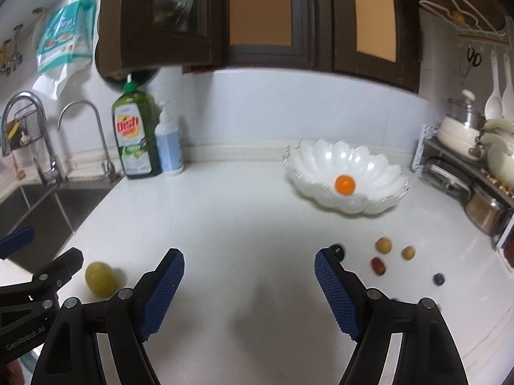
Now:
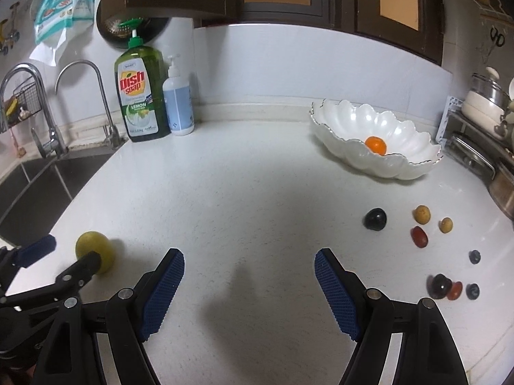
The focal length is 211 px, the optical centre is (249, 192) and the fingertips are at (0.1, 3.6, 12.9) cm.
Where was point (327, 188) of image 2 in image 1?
[296, 226]
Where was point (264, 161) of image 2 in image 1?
[243, 201]
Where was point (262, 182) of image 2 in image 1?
[243, 218]
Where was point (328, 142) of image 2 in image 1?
[298, 185]
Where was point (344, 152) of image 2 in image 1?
[312, 193]
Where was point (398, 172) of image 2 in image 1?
[363, 208]
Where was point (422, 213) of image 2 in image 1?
[382, 244]
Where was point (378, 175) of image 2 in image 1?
[345, 211]
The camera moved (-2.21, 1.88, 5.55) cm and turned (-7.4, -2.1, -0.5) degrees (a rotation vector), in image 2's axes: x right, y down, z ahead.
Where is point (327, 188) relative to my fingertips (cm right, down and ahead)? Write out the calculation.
Match in image 1: (296, 226)
Lens distortion: too large to triangulate
Depth by eye ≈ 29.2 cm
Right of the camera ≈ 11.3 cm
Down from the camera ≈ -0.6 cm
From the fingertips = (right, down, depth) - fingertips = (11.3, -0.6, 29.2) - (0.1, 3.6, 12.9) = (11.2, -4.2, 16.3) cm
Between the fingers? no
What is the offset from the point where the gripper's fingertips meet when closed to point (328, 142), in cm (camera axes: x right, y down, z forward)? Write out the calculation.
Match in image 1: (298, 185)
Lens distortion: too large to triangulate
Depth by eye ≈ 31.9 cm
Right of the camera ≈ 12.8 cm
Down from the camera ≈ -8.1 cm
From the fingertips = (right, down, depth) - fingertips = (12.8, -8.1, 31.9) - (0.1, 3.6, 12.9) = (12.7, -11.7, 19.0) cm
Between the fingers? no
